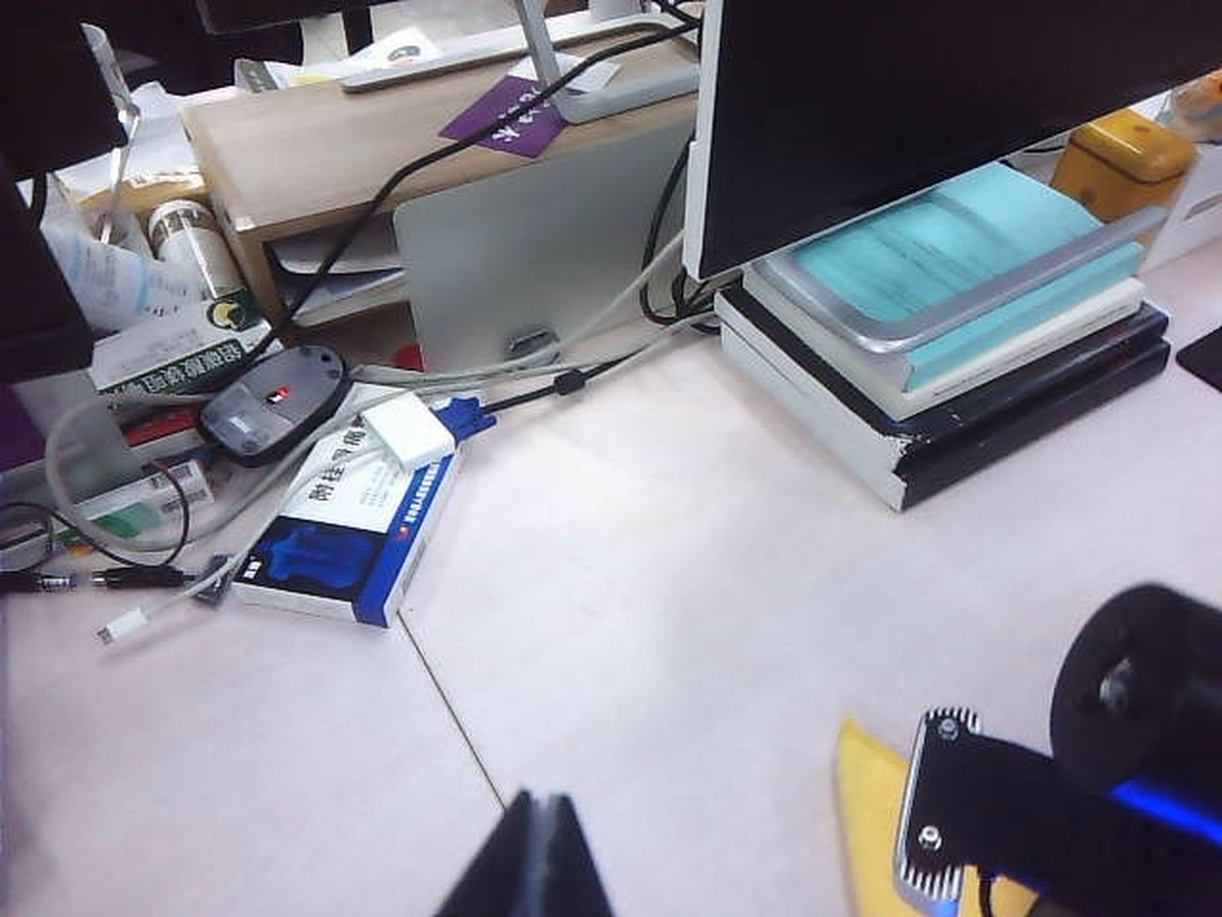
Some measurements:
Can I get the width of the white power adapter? 4.0 centimeters.
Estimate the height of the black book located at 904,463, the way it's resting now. 5.0 centimeters.
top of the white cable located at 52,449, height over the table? 9.8 centimeters.
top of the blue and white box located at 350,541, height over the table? 2.4 centimeters.
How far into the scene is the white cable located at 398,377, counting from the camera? 65.1 centimeters.
